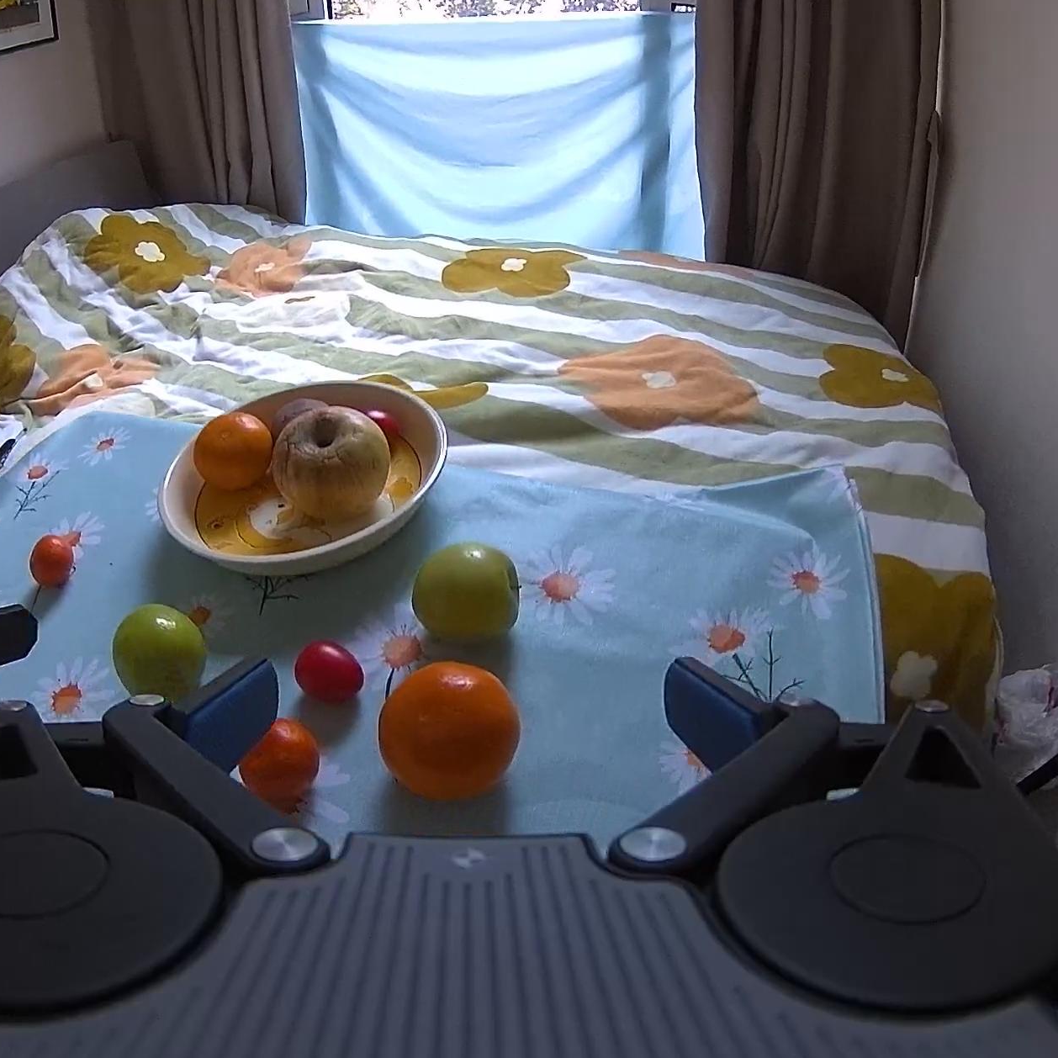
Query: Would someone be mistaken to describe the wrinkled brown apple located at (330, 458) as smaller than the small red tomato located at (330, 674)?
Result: yes
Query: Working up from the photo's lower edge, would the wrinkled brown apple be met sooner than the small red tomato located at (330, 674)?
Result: no
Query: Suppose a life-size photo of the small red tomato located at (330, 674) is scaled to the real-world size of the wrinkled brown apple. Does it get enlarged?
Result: yes
